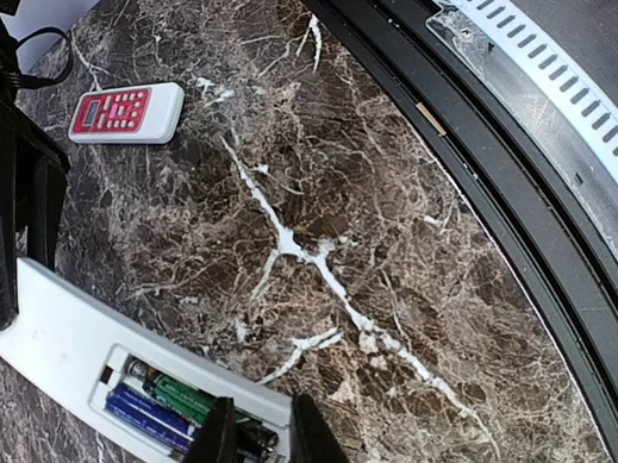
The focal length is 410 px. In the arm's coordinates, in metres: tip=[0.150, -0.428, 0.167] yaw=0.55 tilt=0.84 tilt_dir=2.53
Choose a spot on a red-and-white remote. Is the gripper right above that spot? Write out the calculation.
Red-and-white remote: at (138, 116)
Spot straight below the gripper: (278, 405)
Offset right in the image ≈ -0.173 m
Offset up in the image ≈ 0.200 m
Image right, in the arm's axes = (cos(yaw), sin(yaw)) = (cos(0.55), sin(0.55)) = (0.853, 0.523)
Image up, in the arm's axes = (-sin(yaw), cos(yaw)) = (-0.523, 0.853)
Move = offset right * image right + offset up * image up = -0.173 * (0.853, 0.523) + 0.200 * (-0.523, 0.853) = (-0.252, 0.080) m
Target = tip + move = (0.150, -0.428) + (-0.252, 0.080) = (-0.102, -0.348) m
Distance to move = sqrt((-0.252)^2 + 0.080^2) = 0.264 m
Lined up (within 0.02 m)? 0.264 >= 0.02, so no
